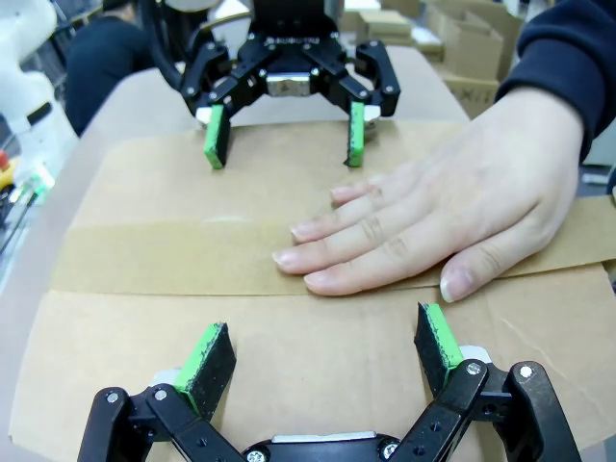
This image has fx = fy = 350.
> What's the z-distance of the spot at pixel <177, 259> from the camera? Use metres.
0.179 m
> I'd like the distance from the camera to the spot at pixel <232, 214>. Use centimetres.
19.8 cm
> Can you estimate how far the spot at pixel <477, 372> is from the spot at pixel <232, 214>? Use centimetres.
15.3 cm
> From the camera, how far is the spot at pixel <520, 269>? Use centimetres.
16.3 cm
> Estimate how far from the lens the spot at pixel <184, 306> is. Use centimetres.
16.2 cm
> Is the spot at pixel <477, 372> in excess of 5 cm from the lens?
yes
